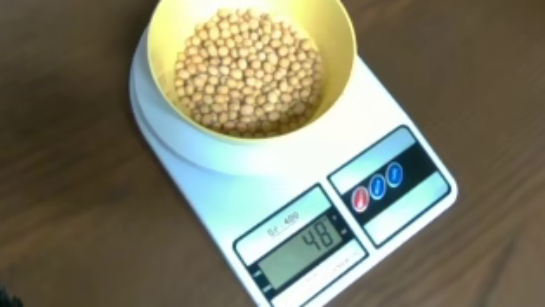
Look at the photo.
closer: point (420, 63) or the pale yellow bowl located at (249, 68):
pale yellow bowl located at (249, 68)
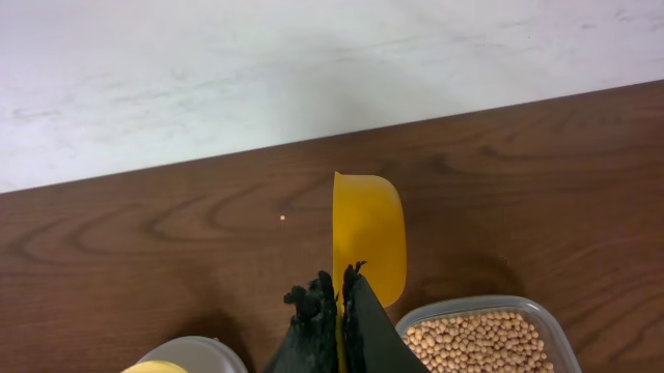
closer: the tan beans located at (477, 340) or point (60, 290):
tan beans located at (477, 340)
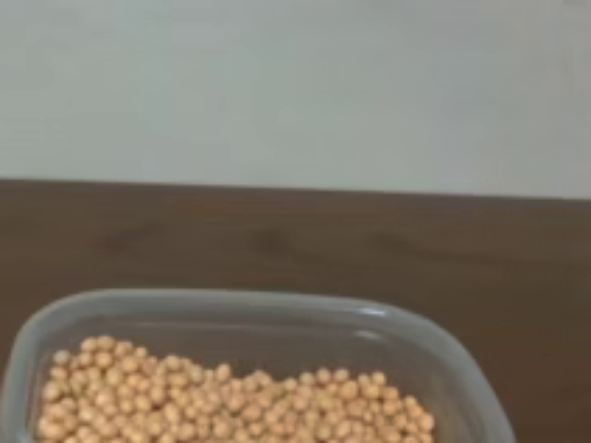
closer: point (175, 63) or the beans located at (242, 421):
beans located at (242, 421)
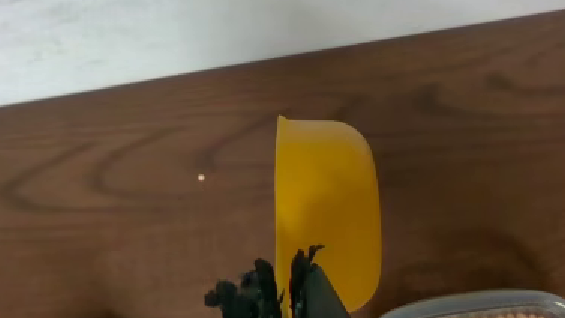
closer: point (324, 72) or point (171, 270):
point (171, 270)
